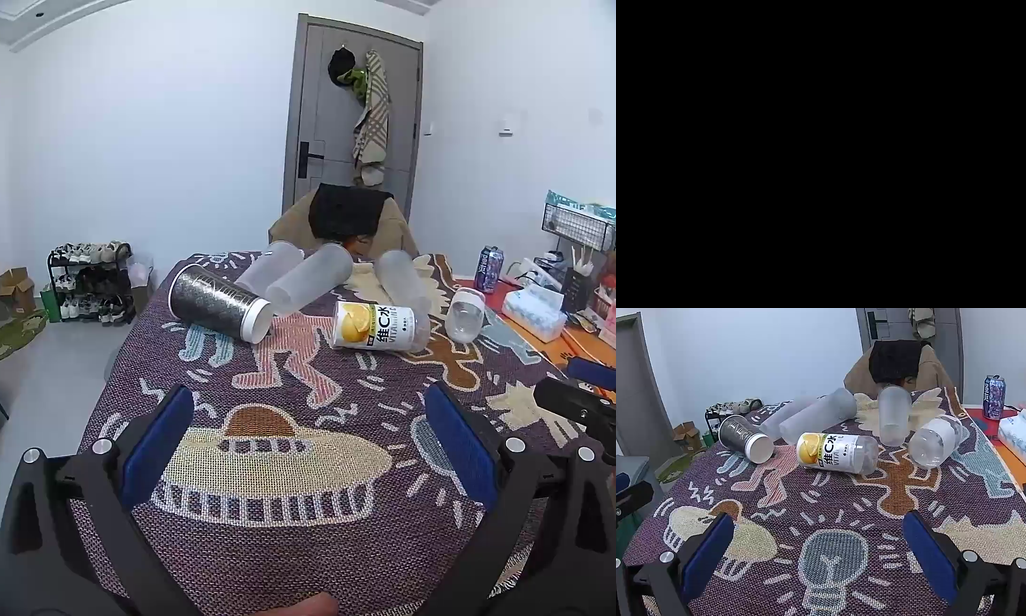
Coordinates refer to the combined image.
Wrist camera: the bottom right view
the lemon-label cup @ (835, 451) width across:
6 cm
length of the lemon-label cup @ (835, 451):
14 cm
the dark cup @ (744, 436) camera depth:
42 cm
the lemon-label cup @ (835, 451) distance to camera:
33 cm
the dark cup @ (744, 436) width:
7 cm
